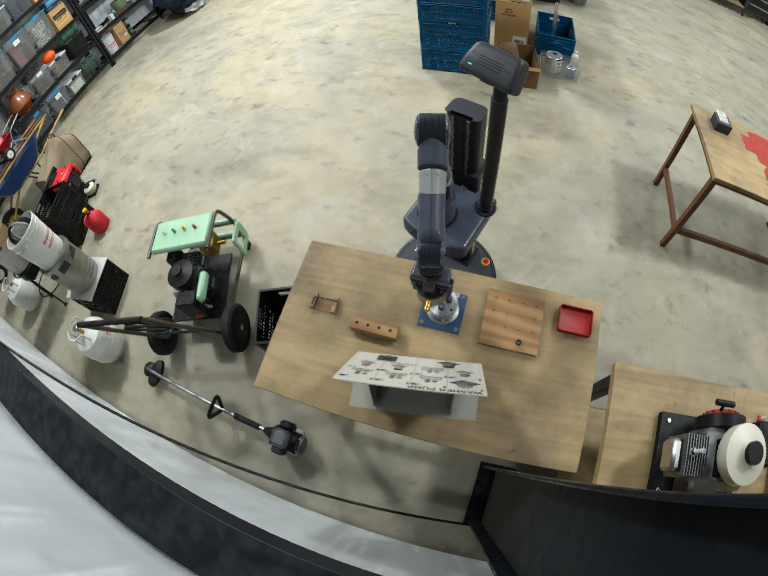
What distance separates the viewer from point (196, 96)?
3.690 metres

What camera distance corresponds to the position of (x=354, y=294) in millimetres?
1417

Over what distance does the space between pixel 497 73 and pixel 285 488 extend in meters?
2.158

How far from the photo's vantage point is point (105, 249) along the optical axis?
113.96 inches

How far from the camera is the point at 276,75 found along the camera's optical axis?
3.581 m

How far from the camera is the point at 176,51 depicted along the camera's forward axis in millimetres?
4458

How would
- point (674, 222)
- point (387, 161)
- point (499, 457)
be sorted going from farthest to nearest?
point (387, 161) > point (674, 222) > point (499, 457)

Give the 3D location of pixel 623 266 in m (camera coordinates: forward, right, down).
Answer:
(2.210, 1.581, -0.142)

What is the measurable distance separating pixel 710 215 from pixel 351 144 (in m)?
2.996

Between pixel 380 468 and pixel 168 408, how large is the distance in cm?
144.8

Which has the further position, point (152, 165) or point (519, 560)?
point (152, 165)

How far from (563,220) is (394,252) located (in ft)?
3.869

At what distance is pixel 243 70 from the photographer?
3758mm

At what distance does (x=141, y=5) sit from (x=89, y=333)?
770.1 cm

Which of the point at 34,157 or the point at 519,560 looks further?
the point at 34,157

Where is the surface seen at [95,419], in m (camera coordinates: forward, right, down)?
(1.590, -1.555, 0.709)

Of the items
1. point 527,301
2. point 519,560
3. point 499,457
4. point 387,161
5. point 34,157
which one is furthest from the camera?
point 34,157

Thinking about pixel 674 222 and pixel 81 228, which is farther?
pixel 81 228

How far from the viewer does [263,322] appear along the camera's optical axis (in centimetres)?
237.5

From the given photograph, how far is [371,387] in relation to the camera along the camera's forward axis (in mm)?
1150

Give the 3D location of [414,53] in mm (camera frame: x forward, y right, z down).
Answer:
(3432, 311, -2392)

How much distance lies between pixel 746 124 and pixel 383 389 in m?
4.751

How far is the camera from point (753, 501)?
0.166m
